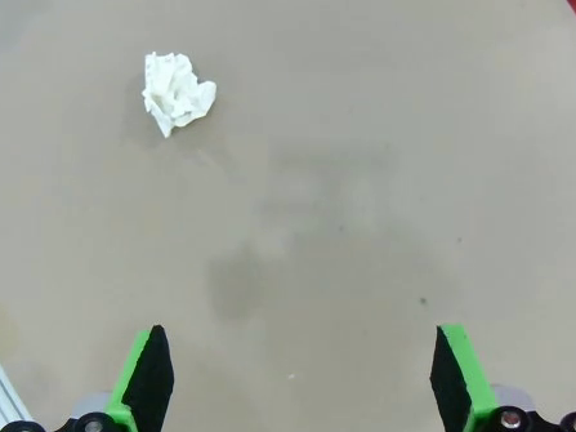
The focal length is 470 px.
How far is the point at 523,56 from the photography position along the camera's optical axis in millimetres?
331

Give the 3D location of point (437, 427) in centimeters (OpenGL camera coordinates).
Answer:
(11.7, -16.8, -33.3)

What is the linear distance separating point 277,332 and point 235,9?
0.25 m

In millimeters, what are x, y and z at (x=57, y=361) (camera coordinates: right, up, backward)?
(-194, -122, -349)

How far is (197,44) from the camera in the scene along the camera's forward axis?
0.34m

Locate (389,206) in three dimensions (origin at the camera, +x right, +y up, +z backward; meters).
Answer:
(0.074, 0.006, -0.336)

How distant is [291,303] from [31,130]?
25.8cm

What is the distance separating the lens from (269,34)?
1.121ft

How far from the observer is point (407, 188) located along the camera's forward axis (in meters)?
0.34

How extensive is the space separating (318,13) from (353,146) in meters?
0.11

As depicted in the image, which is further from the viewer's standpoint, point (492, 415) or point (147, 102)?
point (147, 102)

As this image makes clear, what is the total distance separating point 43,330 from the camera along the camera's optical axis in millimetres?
350

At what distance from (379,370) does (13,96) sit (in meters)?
0.38

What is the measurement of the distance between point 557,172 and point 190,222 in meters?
0.29

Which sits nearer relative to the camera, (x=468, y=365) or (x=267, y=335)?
(x=468, y=365)

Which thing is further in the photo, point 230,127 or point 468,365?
point 230,127

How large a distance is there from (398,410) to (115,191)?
10.88 inches

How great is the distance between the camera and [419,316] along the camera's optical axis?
0.33 m

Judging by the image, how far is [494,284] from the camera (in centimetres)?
33.1

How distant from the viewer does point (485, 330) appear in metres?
0.33

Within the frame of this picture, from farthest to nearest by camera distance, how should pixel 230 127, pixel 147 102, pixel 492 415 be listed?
pixel 230 127
pixel 147 102
pixel 492 415

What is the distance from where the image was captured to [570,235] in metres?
0.33

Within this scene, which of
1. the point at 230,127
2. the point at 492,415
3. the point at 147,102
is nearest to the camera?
the point at 492,415
